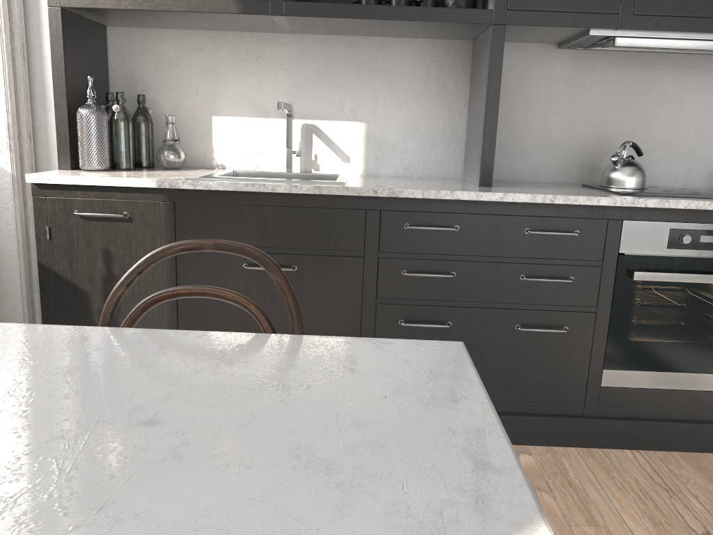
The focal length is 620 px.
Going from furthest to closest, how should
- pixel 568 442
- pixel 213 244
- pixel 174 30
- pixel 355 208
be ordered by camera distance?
pixel 174 30
pixel 568 442
pixel 355 208
pixel 213 244

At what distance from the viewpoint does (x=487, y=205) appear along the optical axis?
2.16m

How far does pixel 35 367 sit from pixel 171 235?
4.41 feet

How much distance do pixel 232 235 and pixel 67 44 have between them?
95 cm

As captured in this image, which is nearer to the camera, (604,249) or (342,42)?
(604,249)

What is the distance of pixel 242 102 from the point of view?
2.68 m

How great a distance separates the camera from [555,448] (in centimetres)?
232

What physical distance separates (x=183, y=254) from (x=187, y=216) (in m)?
0.14

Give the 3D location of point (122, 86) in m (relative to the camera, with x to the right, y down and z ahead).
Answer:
(-1.01, -0.81, 2.67)

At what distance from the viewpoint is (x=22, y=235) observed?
2.71 m

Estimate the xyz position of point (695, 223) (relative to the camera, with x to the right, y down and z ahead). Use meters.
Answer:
(1.19, -0.17, 2.16)

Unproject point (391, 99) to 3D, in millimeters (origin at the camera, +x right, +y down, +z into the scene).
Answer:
(152, -747, 2670)

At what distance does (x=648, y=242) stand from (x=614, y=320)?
30 centimetres

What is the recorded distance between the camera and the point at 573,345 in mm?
2266

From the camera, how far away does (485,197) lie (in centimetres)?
212

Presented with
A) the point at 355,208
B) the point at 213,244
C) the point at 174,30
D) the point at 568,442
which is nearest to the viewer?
the point at 213,244

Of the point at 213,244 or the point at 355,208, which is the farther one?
the point at 355,208

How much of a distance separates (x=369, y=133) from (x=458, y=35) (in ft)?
1.77

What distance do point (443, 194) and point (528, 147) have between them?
0.79 m

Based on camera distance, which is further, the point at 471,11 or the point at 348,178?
the point at 348,178

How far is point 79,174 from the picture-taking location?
218 centimetres

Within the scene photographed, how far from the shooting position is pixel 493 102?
227 centimetres

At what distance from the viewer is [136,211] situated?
2177 mm
